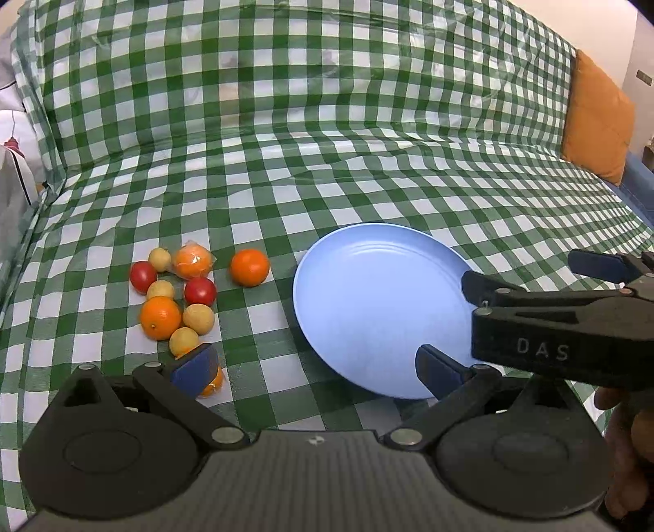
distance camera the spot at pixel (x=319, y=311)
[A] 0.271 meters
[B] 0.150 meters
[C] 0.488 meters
A
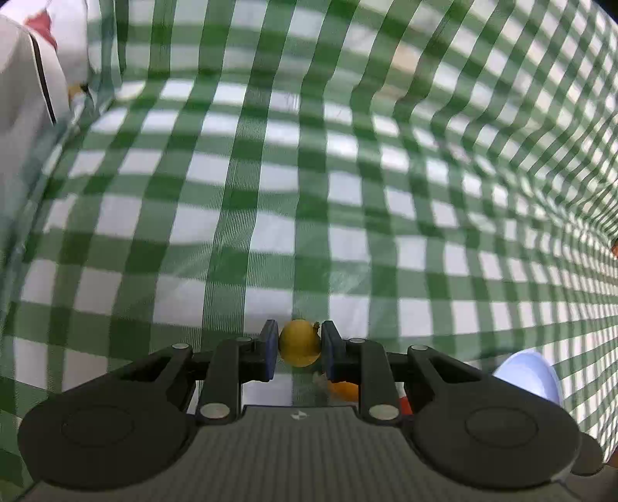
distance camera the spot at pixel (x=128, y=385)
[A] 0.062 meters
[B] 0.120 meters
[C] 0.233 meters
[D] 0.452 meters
A
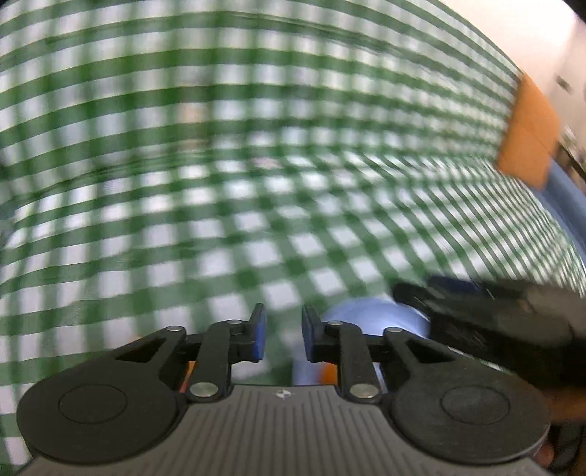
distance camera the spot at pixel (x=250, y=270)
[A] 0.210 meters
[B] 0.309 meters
B
